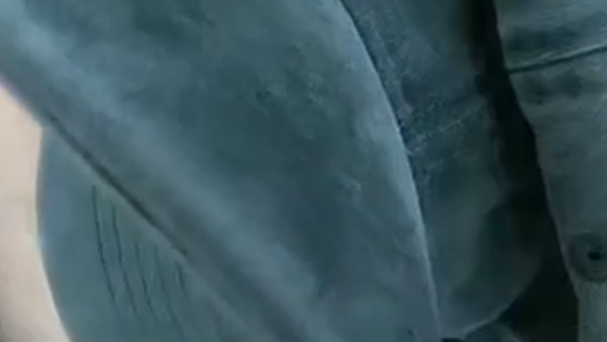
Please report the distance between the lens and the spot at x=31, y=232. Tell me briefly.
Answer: Seen from the camera, the spot at x=31, y=232 lies at a depth of 22.2 cm.
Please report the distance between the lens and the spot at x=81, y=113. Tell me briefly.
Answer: Seen from the camera, the spot at x=81, y=113 lies at a depth of 7.6 cm.
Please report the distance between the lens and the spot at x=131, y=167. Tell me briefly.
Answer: Seen from the camera, the spot at x=131, y=167 lies at a depth of 7.6 cm.
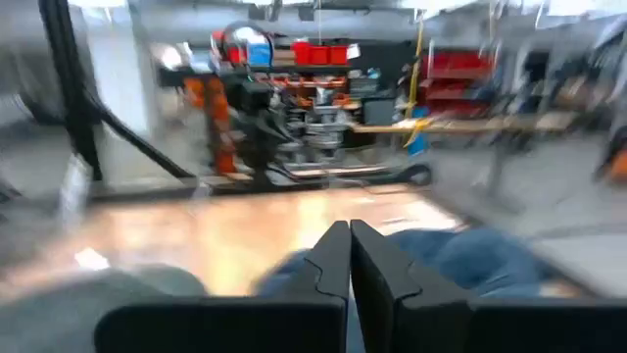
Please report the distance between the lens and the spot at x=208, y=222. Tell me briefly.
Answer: Seen from the camera, the spot at x=208, y=222 lies at a depth of 57.8 cm.
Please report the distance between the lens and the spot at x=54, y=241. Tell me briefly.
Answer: Seen from the camera, the spot at x=54, y=241 lies at a depth of 52.3 cm.
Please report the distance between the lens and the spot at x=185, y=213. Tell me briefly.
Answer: Seen from the camera, the spot at x=185, y=213 lies at a depth of 62.2 cm.
